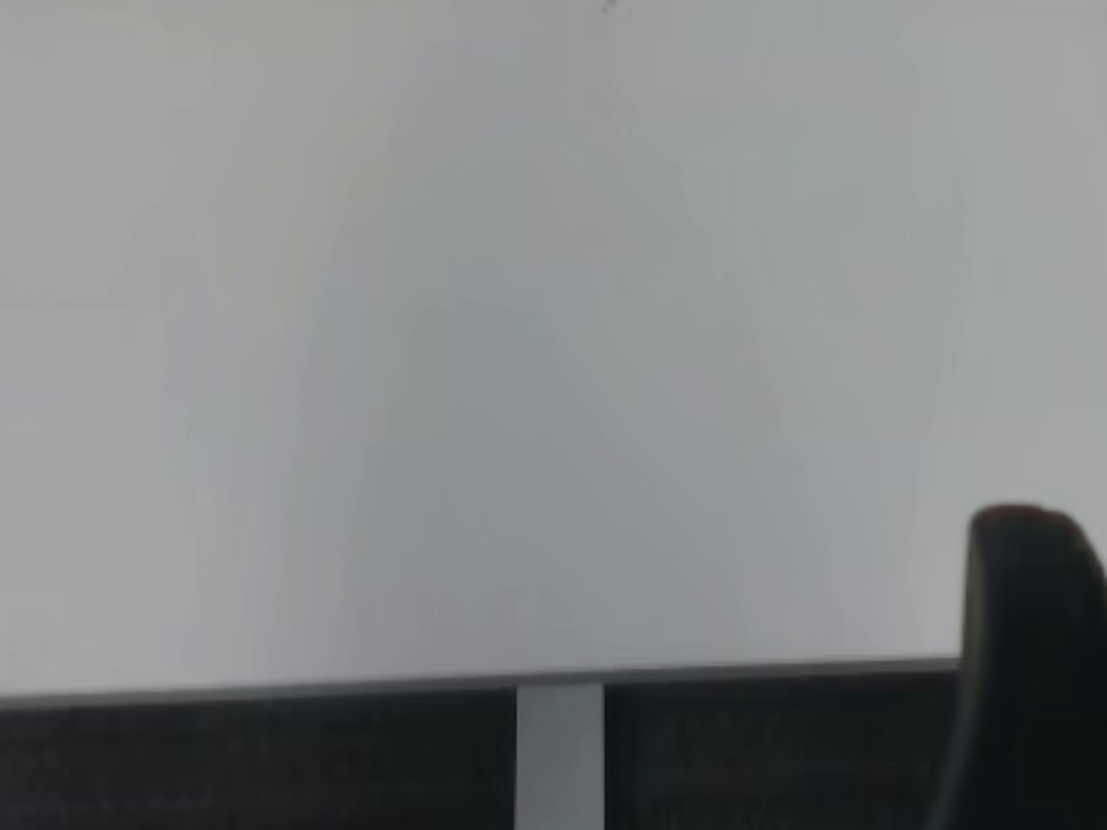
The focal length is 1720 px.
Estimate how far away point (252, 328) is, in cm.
51.8
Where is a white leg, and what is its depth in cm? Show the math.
Pixel: (554, 718)
Endpoints: (518, 790), (602, 790)
Apparent size = 602 - 518 = 84 px
Physical size ~ 6.3 cm
Distance = focal length * physical size / apparent size = 1720 * 6.3 / 84 = 129.0 cm
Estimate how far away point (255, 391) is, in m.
0.51
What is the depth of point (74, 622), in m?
0.48
